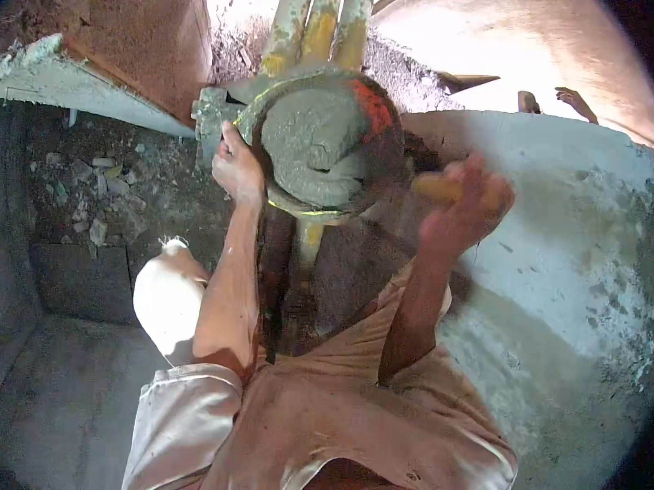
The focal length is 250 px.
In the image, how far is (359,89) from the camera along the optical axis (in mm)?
406

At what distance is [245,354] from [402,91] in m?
2.526

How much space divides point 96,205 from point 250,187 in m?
1.951

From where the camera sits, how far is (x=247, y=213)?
0.346 m

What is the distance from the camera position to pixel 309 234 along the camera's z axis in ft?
2.186

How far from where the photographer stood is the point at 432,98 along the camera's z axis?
2.181 m

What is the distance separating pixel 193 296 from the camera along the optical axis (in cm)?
26.4

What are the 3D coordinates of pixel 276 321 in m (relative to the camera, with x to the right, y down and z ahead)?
(-0.137, 0.214, 0.666)

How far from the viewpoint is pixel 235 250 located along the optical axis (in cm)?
31.4

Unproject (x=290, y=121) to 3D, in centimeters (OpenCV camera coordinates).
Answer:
(-6.3, -22.9, 42.0)

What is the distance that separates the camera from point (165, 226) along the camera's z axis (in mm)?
1751

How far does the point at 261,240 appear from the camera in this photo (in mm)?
639

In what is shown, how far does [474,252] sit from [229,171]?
680 mm

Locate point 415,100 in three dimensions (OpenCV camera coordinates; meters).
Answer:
(0.927, -1.442, 2.111)

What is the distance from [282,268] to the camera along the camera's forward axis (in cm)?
67.1

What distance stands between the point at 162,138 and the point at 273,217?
1517 mm
